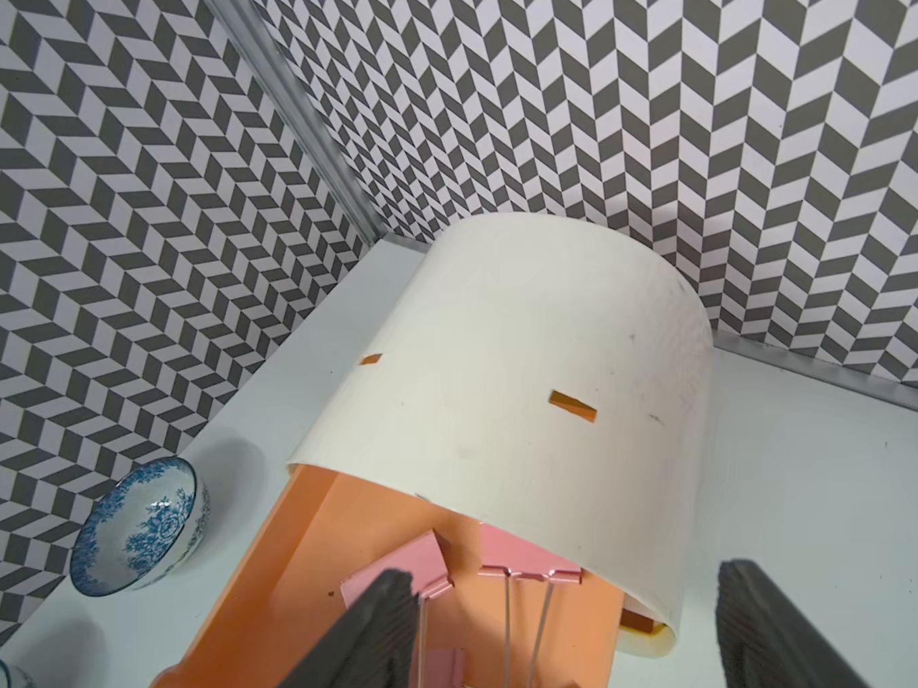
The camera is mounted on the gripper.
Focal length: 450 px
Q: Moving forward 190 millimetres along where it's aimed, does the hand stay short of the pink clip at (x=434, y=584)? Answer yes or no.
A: no
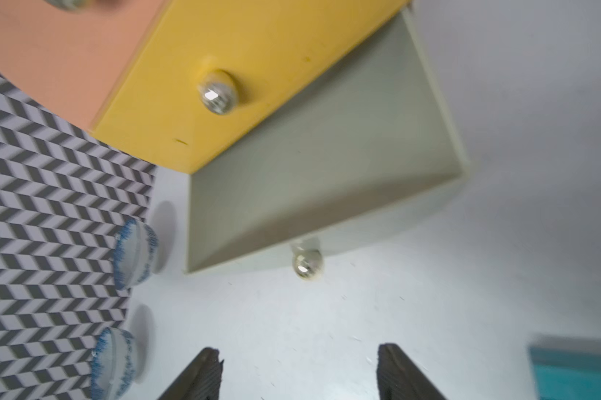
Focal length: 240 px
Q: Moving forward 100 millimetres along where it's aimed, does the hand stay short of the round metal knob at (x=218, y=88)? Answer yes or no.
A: no
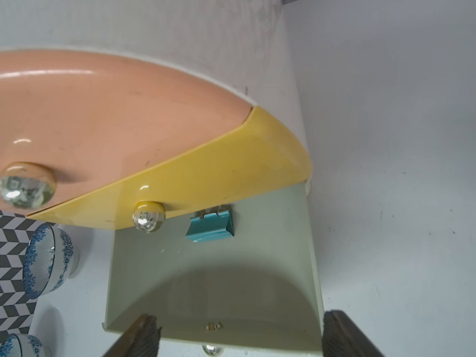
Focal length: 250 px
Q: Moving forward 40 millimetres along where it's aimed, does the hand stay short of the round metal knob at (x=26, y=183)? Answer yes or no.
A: no
